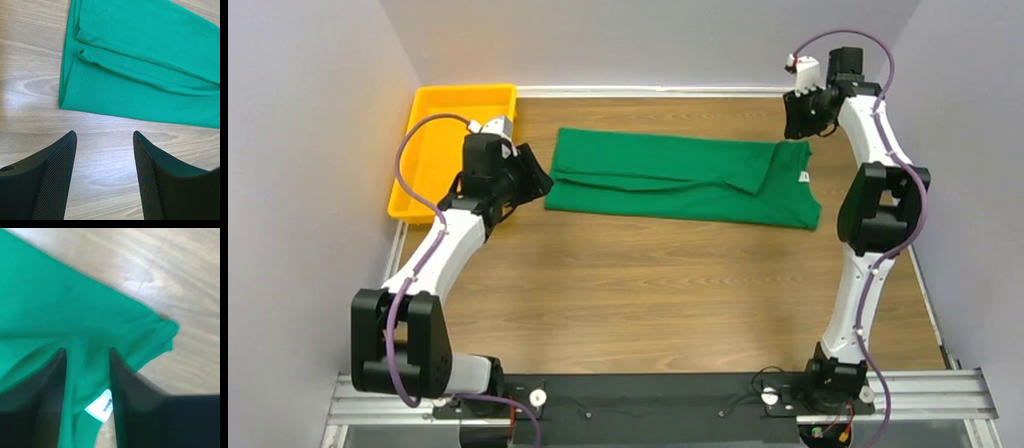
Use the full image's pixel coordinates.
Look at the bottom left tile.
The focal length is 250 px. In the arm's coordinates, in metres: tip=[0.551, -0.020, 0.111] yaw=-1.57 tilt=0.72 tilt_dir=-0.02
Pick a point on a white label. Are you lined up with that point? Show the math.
White label: pixel (100, 407)
Where the gripper would land if lowered vertically: (89, 327)
Offset right in the image ~ 0.010 m
Offset up in the image ~ -0.080 m
Image right, in the arm's axes = (cos(yaw), sin(yaw)) = (cos(-1.57), sin(-1.57)) = (0.001, -1.000)
Image up, in the arm's axes = (-sin(yaw), cos(yaw)) = (1.000, 0.001)
Move = offset right * image right + offset up * image up = 0.010 * (0.001, -1.000) + (-0.080) * (1.000, 0.001) = (-0.080, -0.010) m
Target = tip + move = (0.551, -0.020) + (-0.080, -0.010) = (0.471, -0.030) m
Length of the move = sqrt((-0.080)**2 + (-0.010)**2) = 0.081 m
Lined up (within 0.02 m)? 0.081 >= 0.02, so no
